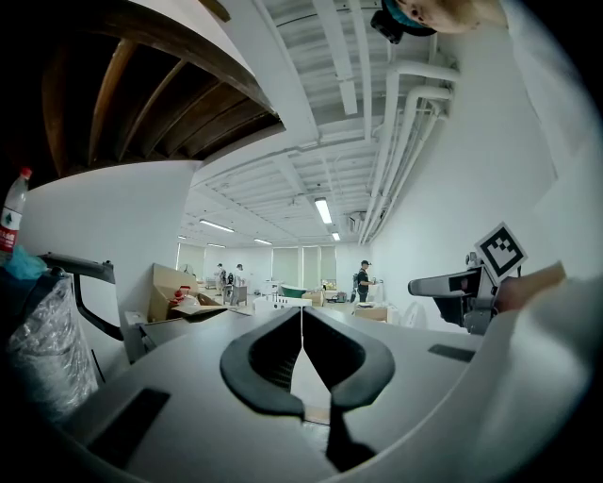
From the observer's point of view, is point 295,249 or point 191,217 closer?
point 191,217

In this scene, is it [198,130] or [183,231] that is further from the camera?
[183,231]

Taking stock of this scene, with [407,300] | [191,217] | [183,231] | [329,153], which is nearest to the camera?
[329,153]

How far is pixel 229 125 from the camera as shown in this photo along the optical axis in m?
1.012

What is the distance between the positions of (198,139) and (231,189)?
1.410 metres

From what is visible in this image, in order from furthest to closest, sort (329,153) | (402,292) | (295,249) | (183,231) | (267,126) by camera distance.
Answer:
(295,249)
(183,231)
(402,292)
(329,153)
(267,126)

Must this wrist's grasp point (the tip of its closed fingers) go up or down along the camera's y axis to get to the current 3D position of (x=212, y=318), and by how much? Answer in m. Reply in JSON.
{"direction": "down", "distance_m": 0.416}

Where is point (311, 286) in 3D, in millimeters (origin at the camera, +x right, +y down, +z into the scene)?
(489, 1726, 5038)

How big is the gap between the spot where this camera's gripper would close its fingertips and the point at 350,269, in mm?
5116

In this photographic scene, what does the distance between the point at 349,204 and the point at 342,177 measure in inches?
40.01

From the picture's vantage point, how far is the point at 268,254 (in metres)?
5.459

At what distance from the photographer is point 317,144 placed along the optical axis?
1.229 metres

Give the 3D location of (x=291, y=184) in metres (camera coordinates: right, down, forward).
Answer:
(-0.095, -0.819, 2.057)

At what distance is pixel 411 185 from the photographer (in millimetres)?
1760

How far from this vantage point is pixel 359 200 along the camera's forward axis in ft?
9.368

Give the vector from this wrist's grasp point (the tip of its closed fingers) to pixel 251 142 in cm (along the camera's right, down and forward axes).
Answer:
(-47.7, -101.8, 112.6)

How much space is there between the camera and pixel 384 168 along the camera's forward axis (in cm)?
150.9

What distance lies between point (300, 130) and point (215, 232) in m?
4.224

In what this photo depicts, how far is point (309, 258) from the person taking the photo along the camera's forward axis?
208.11 inches

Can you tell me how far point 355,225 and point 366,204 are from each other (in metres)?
0.826

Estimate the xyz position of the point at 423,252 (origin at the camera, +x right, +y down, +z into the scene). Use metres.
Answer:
(1.661, 0.177, 1.527)

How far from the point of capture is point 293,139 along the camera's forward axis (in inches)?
47.34

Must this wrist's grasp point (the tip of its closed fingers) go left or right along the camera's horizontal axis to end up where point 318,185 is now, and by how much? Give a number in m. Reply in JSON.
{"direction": "right", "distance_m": 0.360}

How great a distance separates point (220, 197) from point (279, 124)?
206.2cm

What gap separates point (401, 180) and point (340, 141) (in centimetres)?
118.9

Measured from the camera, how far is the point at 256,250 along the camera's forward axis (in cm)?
551.9

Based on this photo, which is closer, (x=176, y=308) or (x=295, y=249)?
(x=176, y=308)
